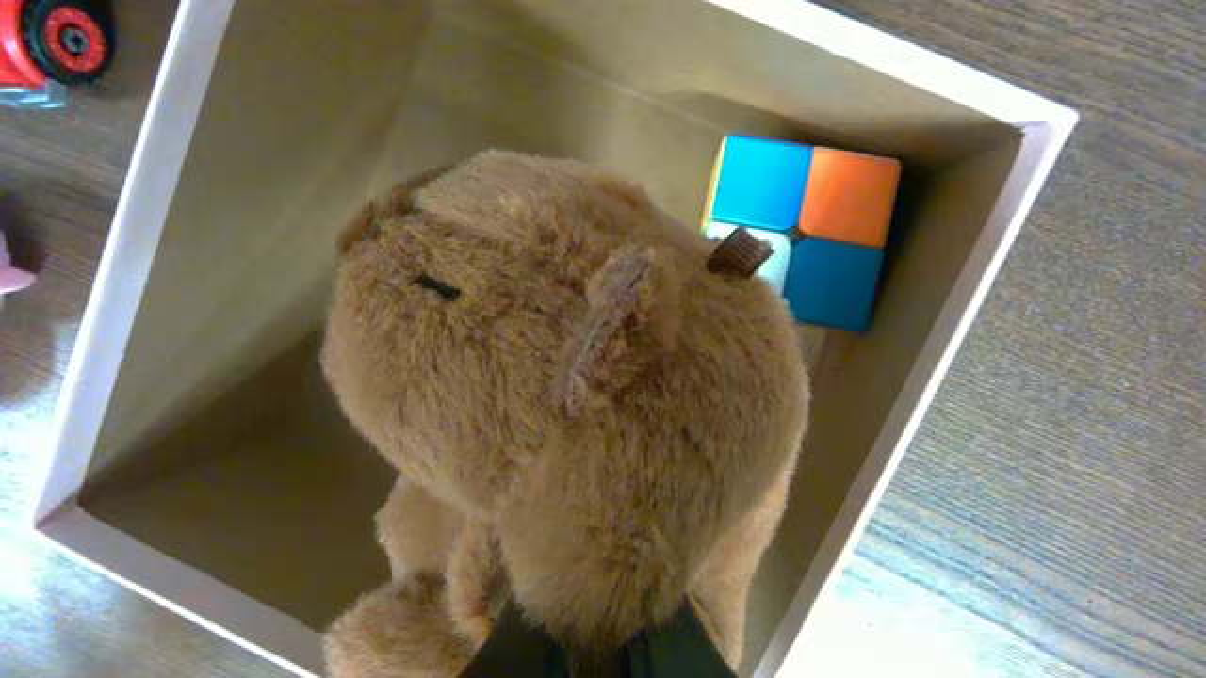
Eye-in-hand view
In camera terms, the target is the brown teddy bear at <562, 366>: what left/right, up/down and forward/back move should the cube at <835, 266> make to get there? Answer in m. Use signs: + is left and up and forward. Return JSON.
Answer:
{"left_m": 0.072, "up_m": -0.024, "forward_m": -0.097}
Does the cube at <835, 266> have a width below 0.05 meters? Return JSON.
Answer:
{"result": true}
